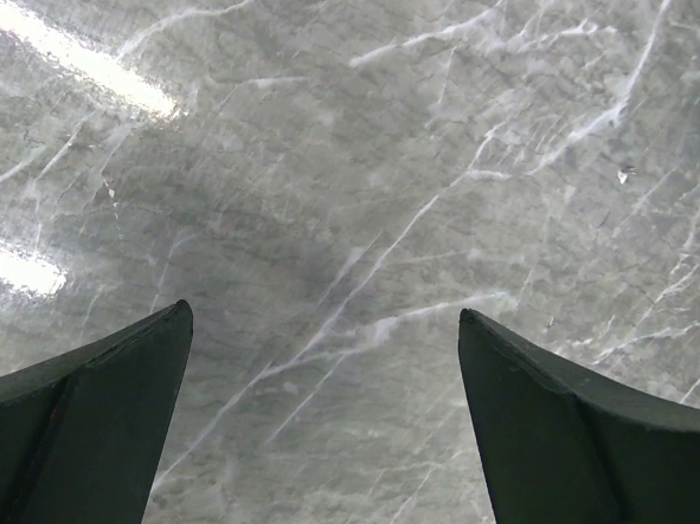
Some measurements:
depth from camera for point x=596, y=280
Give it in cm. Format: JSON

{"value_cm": 30.5}

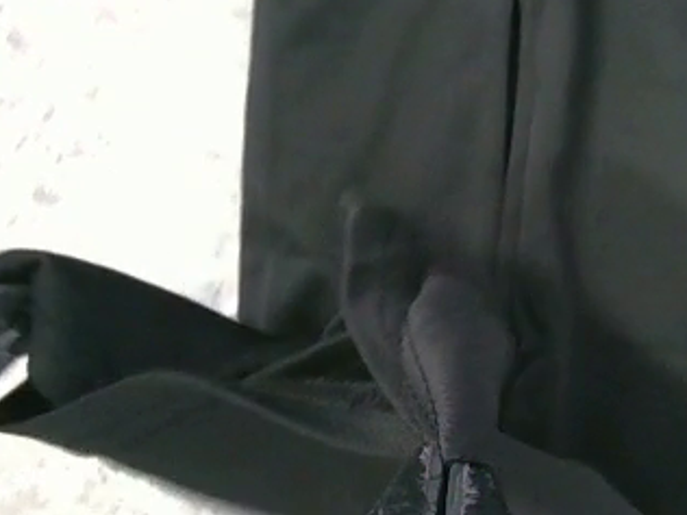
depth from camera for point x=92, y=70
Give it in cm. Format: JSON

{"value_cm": 40.0}

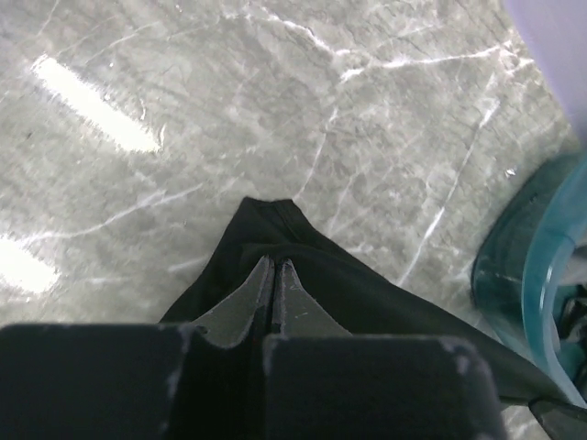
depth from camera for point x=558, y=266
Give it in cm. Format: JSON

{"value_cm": 24.6}

